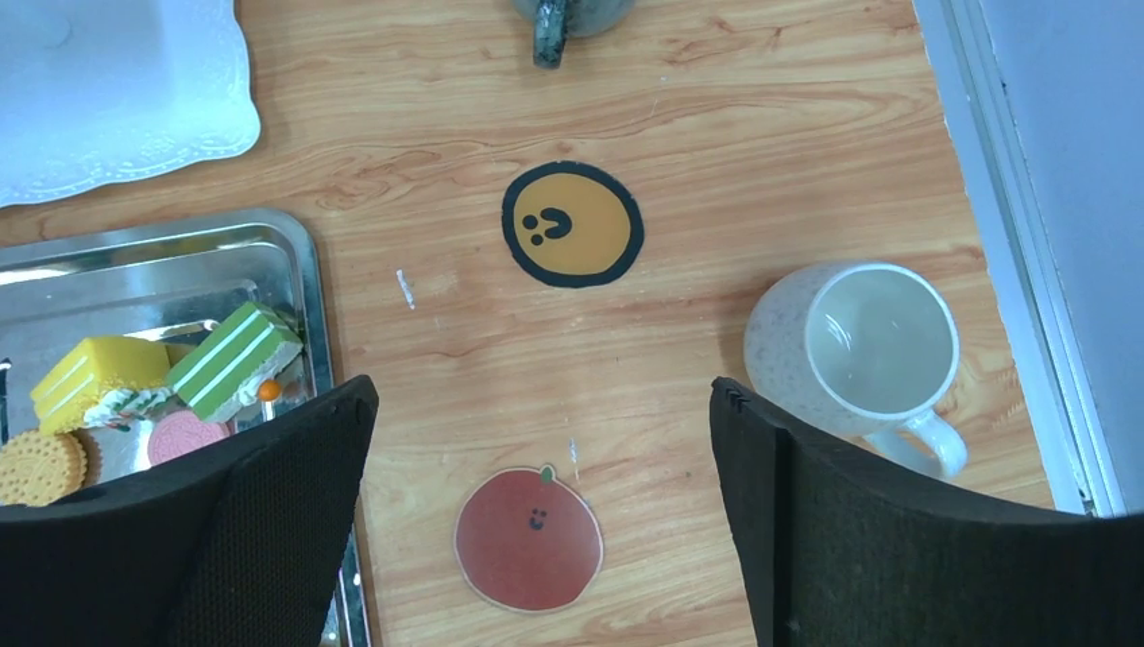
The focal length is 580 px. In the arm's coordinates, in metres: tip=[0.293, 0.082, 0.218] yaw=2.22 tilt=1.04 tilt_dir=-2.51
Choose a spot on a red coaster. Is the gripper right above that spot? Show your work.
Red coaster: at (526, 539)
Where the gripper would land: (545, 409)
Offset right in the picture: about -0.009 m
Offset up in the picture: about -0.077 m
Picture right, in the arm's axes = (cos(yaw), sin(yaw)) = (cos(2.22), sin(2.22)) = (-0.605, 0.797)
Picture up, in the arm's axes = (-sin(yaw), cos(yaw)) = (-0.797, -0.605)
Move = offset right * picture right + offset up * picture up = -0.009 * (-0.605, 0.797) + (-0.077) * (-0.797, -0.605) = (0.067, 0.039) m
Goal = tip + move = (0.293, 0.082) + (0.067, 0.039) = (0.360, 0.121) m
Distance to move = sqrt(0.067^2 + 0.039^2) = 0.078 m
Lined up (within 0.02 m)? 0.078 >= 0.02, so no
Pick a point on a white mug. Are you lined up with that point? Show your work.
White mug: at (851, 347)
Where the gripper would land: (545, 409)
Offset right in the picture: about 0.187 m
Offset up in the picture: about 0.038 m
Picture right, in the arm's axes = (cos(yaw), sin(yaw)) = (cos(2.22), sin(2.22)) = (-0.605, 0.797)
Picture up, in the arm's axes = (-sin(yaw), cos(yaw)) = (-0.797, -0.605)
Move = offset right * picture right + offset up * picture up = 0.187 * (-0.605, 0.797) + 0.038 * (-0.797, -0.605) = (-0.143, 0.126) m
Goal = tip + move = (0.293, 0.082) + (-0.143, 0.126) = (0.150, 0.208) m
Distance to move = sqrt((-0.143)^2 + 0.126^2) = 0.191 m
Lined up (within 0.02 m)? 0.191 >= 0.02, so no
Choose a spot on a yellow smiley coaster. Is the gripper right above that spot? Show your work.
Yellow smiley coaster: at (569, 212)
Where the gripper would land: (545, 409)
Offset right in the picture: about 0.014 m
Offset up in the picture: about 0.125 m
Picture right, in the arm's axes = (cos(yaw), sin(yaw)) = (cos(2.22), sin(2.22)) = (-0.605, 0.797)
Picture up, in the arm's axes = (-sin(yaw), cos(yaw)) = (-0.797, -0.605)
Move = offset right * picture right + offset up * picture up = 0.014 * (-0.605, 0.797) + 0.125 * (-0.797, -0.605) = (-0.108, -0.064) m
Goal = tip + move = (0.293, 0.082) + (-0.108, -0.064) = (0.185, 0.018) m
Distance to move = sqrt((-0.108)^2 + (-0.064)^2) = 0.126 m
Lined up (within 0.02 m)? 0.126 >= 0.02, so no
